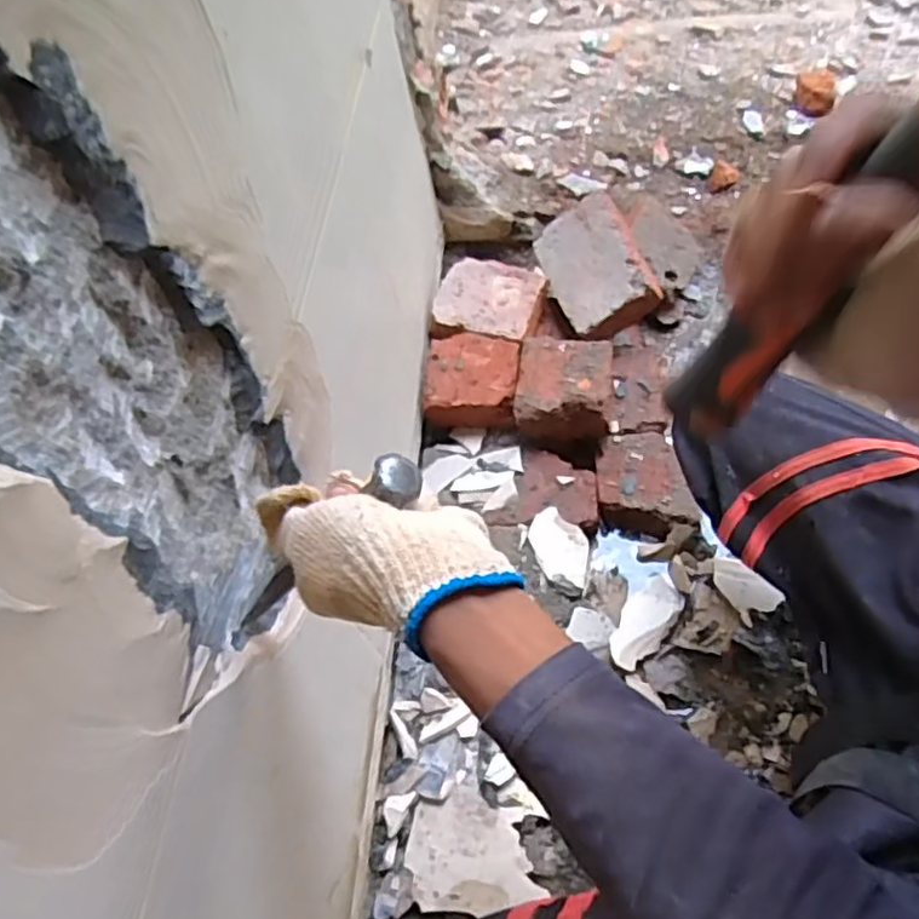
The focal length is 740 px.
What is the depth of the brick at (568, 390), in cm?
84.5
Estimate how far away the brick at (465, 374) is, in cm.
85.3
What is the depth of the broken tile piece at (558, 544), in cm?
77.8
